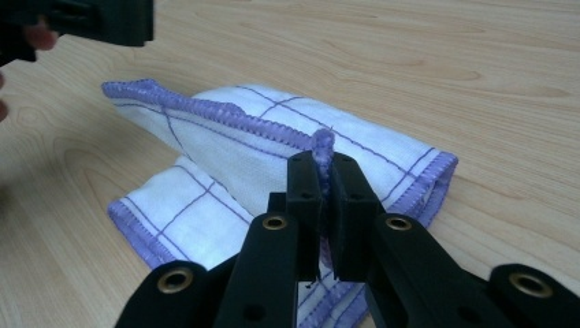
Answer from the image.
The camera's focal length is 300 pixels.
What's the z-distance of the surface at (456,146) from the camera? Use a full sentence. -> The depth of the surface at (456,146) is 7.0 inches.
How far from the purple hem at (322,145) is the surface at (88,166)? Use a full sentence. -> The direct distance between the surface at (88,166) and the purple hem at (322,145) works out to 8.6 inches.
Find the real distance, not the image one, between the cloth at (225,155) and the surface at (557,34). Reply in plain English. -> Straight-line distance, the cloth at (225,155) to the surface at (557,34): 10.8 inches.
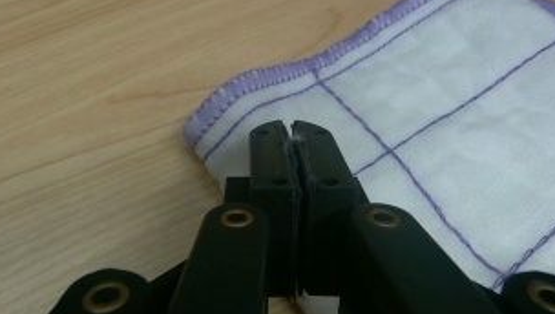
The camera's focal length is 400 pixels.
What's the z-distance of the cloth at (468,106) from the camera? Use a full sentence. -> The depth of the cloth at (468,106) is 5.8 inches.
How far from the surface at (37,143) is the cloth at (468,106)? Use a full sentence. -> The direct distance between the cloth at (468,106) and the surface at (37,143) works out to 5.8 inches.
Find the real distance, not the image one, between the surface at (64,136) and the surface at (119,165). Reply in plain English. -> Straight-line distance, the surface at (64,136) to the surface at (119,165): 0.8 inches.
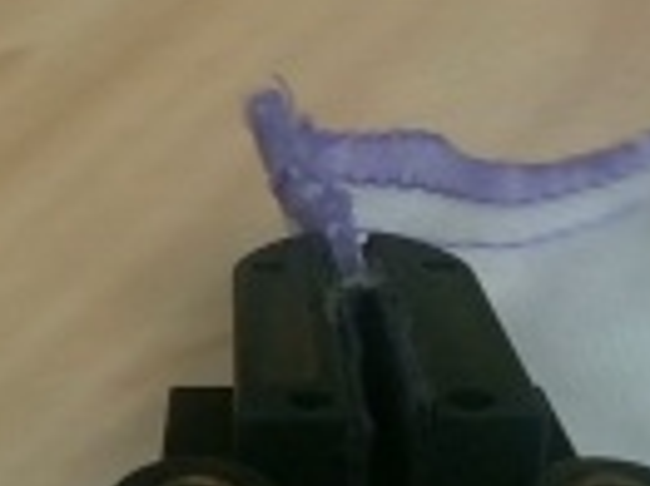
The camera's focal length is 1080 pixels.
What's the z-distance of the surface at (195,270) from the camera? Use a full sentence. -> The depth of the surface at (195,270) is 5.8 inches.
How far from the surface at (488,448) is the surface at (320,329)? Use a full sentence. -> The direct distance between the surface at (320,329) and the surface at (488,448) works out to 0.8 inches.
Find the real distance, not the image one, between the surface at (518,171) and the surface at (2,339). Reply in plain English. -> Straight-line distance, the surface at (518,171) to the surface at (2,339): 2.9 inches.
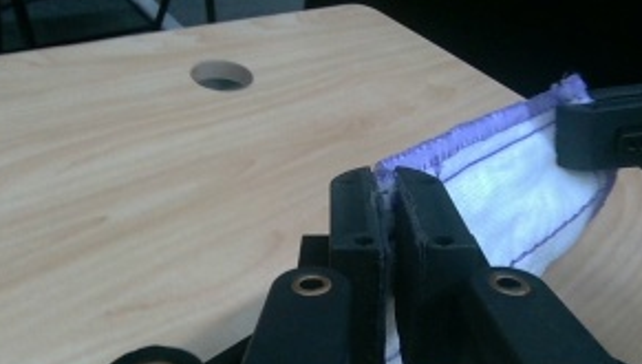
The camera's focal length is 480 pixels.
What's the z-distance of the cloth at (521,188) from the camera? Use a full sentence. -> The depth of the cloth at (521,188) is 5.8 inches.
How far from the surface at (389,93) is the cloth at (521,188)? Use a full sentence. -> The direct distance between the cloth at (521,188) and the surface at (389,93) works out to 11.3 inches.
Find the real distance, not the image one, between the surface at (292,73) and the surface at (126,100). Reply in plain English. -> Straight-line distance, the surface at (292,73) to the surface at (126,100): 5.4 inches.
